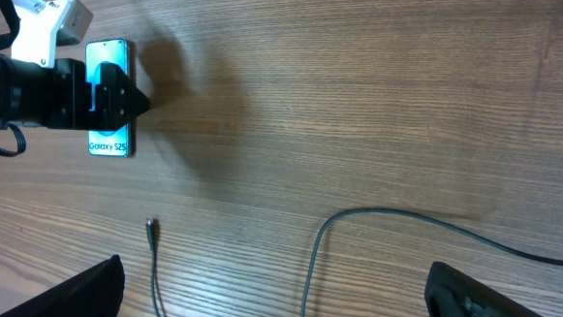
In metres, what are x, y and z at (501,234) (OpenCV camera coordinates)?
(0.190, 0.066, 0.273)

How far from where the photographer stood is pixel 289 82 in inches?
12.76

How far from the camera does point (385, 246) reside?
304mm

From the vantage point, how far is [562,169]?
25.7 centimetres

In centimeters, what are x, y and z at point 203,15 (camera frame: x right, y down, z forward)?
(-8.8, -16.1, 35.1)

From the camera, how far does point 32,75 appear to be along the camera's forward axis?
10.67 inches

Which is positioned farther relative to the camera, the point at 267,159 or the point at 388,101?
the point at 267,159

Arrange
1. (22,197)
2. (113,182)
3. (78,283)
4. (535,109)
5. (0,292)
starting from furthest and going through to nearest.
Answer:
(0,292)
(22,197)
(113,182)
(535,109)
(78,283)

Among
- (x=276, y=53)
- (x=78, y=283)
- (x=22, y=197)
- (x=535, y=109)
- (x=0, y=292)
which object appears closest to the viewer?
(x=78, y=283)

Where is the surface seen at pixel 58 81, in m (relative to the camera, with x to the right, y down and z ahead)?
(-0.209, -0.072, 0.288)

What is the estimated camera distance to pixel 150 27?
1.225 feet

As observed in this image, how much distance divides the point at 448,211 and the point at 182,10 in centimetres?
35.1

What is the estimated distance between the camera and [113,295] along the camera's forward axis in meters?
0.089

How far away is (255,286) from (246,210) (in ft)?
0.281

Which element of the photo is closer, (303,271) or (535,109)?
(535,109)

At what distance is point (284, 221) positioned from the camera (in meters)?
0.334

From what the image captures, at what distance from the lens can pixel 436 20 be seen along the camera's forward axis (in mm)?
280

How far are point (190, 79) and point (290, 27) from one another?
0.419ft

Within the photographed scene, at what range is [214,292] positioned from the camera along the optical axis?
36.5 centimetres

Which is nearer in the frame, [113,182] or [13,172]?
[113,182]

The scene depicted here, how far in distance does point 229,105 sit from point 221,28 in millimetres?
84

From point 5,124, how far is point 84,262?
0.244 metres

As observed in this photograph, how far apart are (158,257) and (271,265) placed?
0.497 ft
